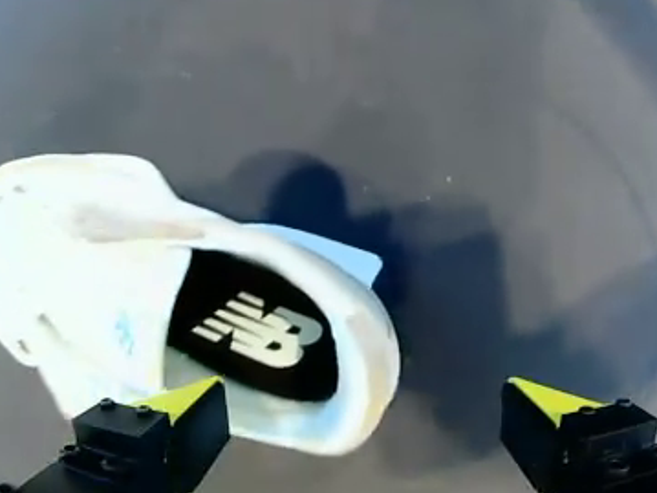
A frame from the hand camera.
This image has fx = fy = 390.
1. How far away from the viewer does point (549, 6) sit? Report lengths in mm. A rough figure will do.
220 mm
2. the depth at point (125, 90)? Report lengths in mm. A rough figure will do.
221 mm
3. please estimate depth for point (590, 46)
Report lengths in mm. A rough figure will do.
222 mm
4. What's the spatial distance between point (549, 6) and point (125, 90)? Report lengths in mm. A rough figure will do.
317 mm
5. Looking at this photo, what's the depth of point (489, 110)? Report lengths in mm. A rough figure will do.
224 mm
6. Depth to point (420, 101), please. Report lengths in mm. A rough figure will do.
223 mm
